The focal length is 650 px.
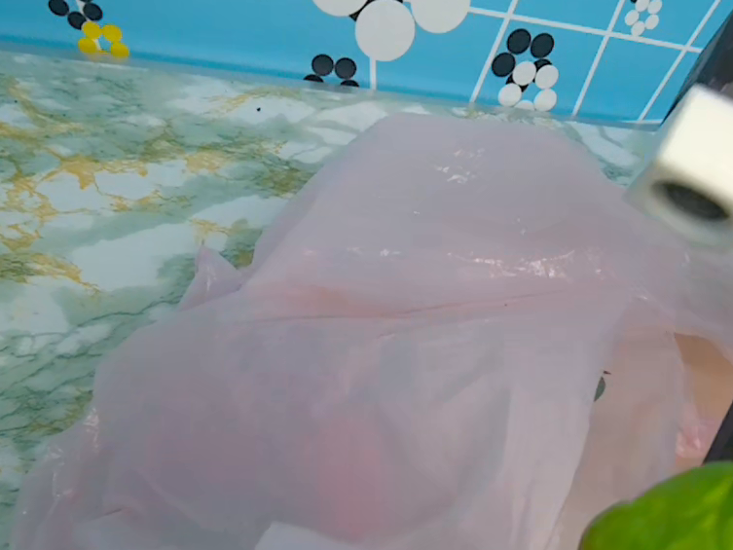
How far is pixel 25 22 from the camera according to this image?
23.03 inches

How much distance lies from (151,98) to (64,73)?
65mm

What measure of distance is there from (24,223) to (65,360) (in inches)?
4.17

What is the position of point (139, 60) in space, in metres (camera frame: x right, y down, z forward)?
(-0.186, -0.169, 0.601)

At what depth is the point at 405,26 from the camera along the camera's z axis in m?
0.621

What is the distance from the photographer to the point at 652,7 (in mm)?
629

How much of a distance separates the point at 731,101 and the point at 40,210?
0.430 metres

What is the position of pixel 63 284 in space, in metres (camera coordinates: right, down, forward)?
(-0.178, 0.006, 0.423)

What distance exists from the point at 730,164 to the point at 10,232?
0.428 meters

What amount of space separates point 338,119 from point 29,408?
32.6cm

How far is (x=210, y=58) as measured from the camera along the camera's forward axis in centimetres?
62.1

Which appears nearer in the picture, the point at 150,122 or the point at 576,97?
the point at 150,122

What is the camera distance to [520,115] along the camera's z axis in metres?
0.678

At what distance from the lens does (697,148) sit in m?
0.135

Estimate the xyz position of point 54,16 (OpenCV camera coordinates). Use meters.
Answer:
(-0.246, -0.194, 0.584)

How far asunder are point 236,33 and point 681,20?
0.433 meters

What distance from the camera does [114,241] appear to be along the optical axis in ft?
1.483

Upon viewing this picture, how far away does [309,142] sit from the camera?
0.554 meters

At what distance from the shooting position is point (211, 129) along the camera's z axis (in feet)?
1.773
